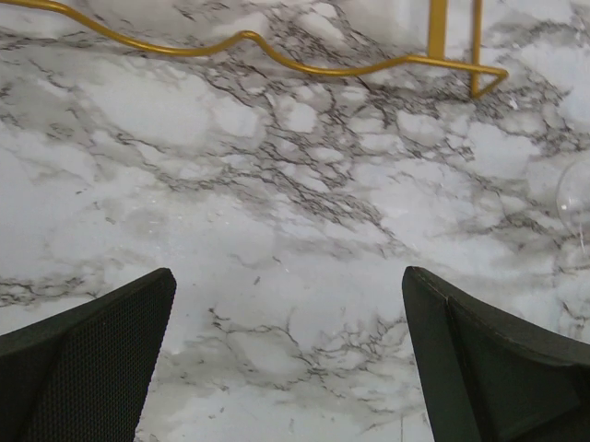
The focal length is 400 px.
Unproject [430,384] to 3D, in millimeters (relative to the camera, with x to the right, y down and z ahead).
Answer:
(41, 49, 117)

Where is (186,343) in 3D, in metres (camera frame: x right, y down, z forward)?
(-0.072, 0.081, 0.265)

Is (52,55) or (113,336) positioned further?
(52,55)

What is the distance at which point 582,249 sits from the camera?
0.32m

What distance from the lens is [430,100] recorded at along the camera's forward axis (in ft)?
0.98

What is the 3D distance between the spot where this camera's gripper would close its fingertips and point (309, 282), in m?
0.13

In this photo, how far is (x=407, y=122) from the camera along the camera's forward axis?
29.4 cm

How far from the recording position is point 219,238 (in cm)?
27.0

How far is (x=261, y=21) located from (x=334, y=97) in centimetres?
7.2

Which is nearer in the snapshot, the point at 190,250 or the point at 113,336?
the point at 113,336

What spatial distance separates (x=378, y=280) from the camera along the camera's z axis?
0.941 feet

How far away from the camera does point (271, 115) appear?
0.28m

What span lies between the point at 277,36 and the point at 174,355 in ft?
0.75

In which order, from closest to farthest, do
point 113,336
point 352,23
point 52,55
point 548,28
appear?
point 113,336 < point 52,55 < point 352,23 < point 548,28

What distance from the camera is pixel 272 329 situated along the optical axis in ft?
0.90

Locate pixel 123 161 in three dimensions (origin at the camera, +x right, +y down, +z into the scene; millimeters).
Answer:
(-111, -38, 262)

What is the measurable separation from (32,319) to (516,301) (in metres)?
0.34

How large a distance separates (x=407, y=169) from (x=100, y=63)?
0.22 meters

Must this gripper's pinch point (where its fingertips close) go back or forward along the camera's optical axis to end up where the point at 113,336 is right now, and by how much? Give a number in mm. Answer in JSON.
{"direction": "back", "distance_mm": 47}

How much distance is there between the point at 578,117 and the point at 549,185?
0.209ft

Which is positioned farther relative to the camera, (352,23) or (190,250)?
(352,23)

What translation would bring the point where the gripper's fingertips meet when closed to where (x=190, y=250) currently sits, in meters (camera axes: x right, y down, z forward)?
(-0.067, -0.001, 0.118)

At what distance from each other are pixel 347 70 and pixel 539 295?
0.23m

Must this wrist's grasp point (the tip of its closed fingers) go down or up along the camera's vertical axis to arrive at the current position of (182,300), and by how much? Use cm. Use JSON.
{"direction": "down", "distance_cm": 3.2}

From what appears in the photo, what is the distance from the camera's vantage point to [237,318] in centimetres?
27.0

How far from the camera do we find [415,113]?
0.970 ft

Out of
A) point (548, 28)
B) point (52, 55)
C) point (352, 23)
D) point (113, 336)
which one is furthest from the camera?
point (548, 28)
